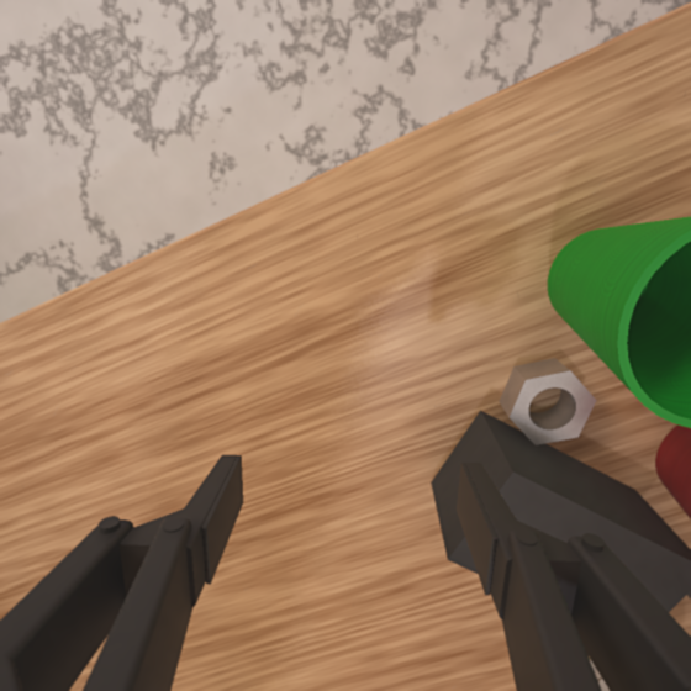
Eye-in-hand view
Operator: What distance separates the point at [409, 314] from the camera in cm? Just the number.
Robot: 24.6
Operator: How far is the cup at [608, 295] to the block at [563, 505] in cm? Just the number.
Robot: 10.0
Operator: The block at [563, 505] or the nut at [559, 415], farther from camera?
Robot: nut
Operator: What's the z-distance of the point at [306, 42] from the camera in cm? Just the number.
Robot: 84.0
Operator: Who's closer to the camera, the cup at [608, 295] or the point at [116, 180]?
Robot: cup at [608, 295]
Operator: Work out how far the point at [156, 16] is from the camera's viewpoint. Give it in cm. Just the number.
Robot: 84.0
